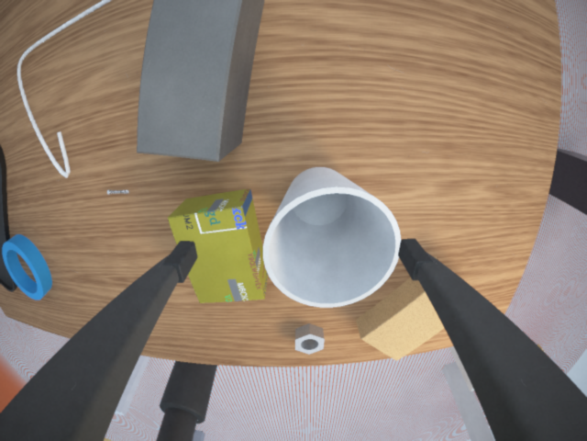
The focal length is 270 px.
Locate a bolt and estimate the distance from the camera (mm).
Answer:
(117, 191), 219 mm

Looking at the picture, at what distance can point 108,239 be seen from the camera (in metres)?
0.245

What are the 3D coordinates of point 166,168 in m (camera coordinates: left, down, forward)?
(0.111, -0.045, 0.215)

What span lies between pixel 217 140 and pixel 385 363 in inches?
69.30

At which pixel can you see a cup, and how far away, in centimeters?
(330, 241), 21.2 centimeters

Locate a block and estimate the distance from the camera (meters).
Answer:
[196, 77], 0.121 meters

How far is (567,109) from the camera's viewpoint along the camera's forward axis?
801mm

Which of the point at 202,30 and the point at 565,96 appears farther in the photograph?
the point at 565,96

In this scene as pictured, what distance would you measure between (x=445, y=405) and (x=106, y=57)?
10.032ft

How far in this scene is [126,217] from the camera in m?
0.235

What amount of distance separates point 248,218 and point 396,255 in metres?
0.110

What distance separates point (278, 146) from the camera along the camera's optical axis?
0.209m

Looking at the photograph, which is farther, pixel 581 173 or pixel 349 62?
pixel 581 173

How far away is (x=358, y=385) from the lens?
158.3 cm

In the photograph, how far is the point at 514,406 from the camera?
0.037m

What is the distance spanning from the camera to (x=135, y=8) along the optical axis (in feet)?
0.501

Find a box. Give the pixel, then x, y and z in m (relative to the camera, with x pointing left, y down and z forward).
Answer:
[223, 246], at (0.053, 0.020, 0.198)

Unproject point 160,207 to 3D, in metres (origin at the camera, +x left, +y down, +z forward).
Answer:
(0.125, -0.012, 0.230)

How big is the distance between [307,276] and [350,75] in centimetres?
15.3

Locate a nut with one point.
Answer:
(309, 333)

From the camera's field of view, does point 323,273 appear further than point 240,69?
Yes

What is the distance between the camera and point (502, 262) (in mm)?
260
